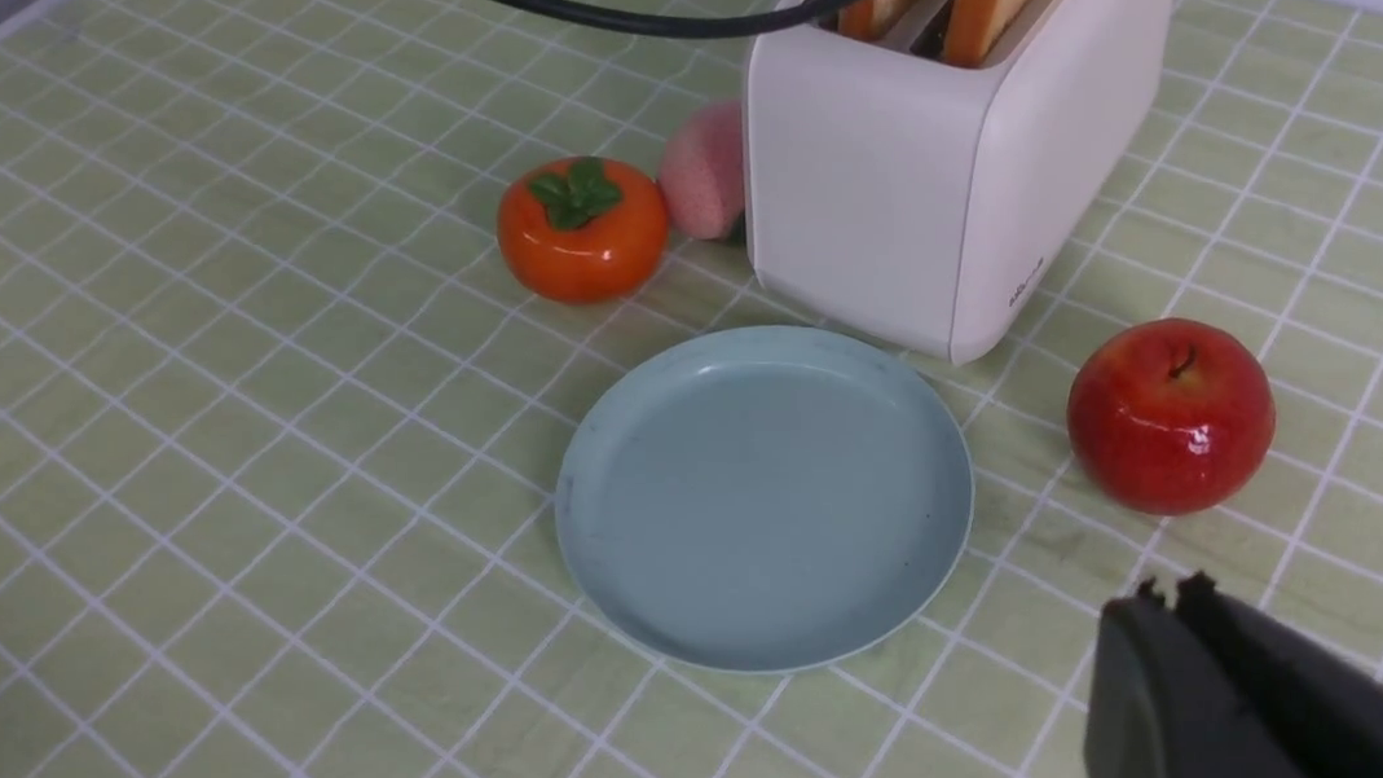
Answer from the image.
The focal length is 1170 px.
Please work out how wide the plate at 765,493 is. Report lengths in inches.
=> Close to 7.4 inches.
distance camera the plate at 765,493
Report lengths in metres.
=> I'd say 0.546 metres.
